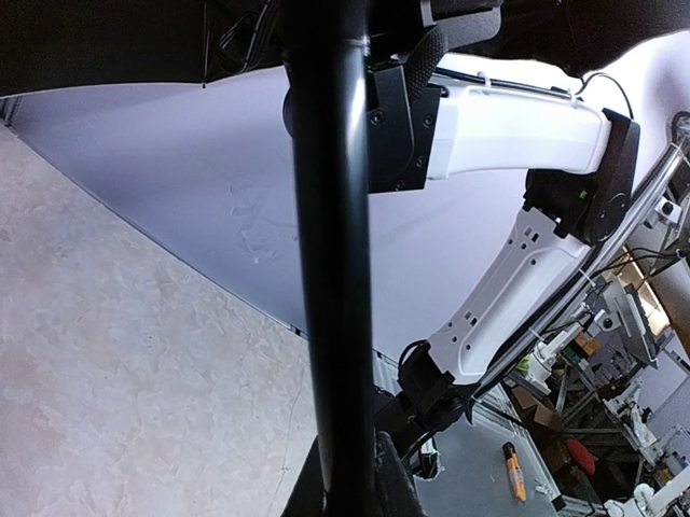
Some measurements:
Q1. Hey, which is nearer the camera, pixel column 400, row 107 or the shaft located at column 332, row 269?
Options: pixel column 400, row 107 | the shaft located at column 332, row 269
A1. the shaft located at column 332, row 269

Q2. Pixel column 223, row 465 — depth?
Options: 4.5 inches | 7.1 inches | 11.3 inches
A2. 11.3 inches

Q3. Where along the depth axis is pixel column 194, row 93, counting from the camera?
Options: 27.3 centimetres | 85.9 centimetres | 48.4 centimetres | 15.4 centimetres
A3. 48.4 centimetres

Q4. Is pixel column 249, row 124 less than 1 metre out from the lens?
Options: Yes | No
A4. Yes

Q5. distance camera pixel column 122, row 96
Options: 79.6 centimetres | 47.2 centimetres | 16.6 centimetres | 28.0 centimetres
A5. 47.2 centimetres

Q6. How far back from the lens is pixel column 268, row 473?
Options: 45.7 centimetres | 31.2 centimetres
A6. 31.2 centimetres

